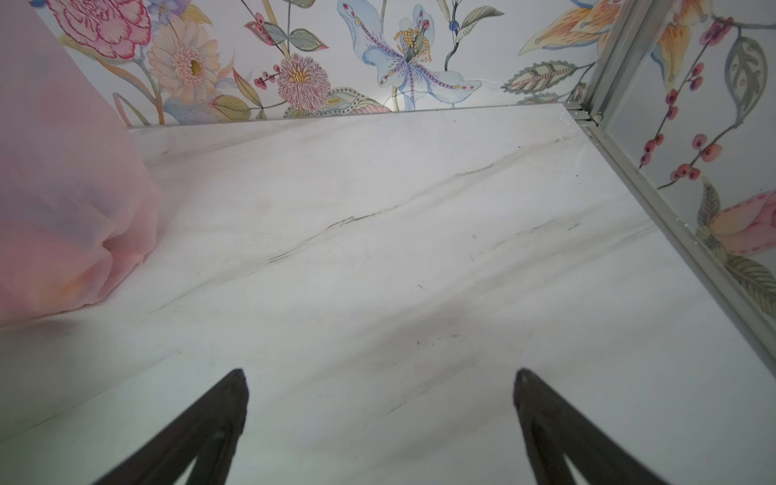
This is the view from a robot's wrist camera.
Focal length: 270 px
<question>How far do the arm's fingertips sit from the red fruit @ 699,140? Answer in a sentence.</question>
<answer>It's 416mm.</answer>
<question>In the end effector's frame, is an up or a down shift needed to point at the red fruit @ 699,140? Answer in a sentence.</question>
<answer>Go up.</answer>
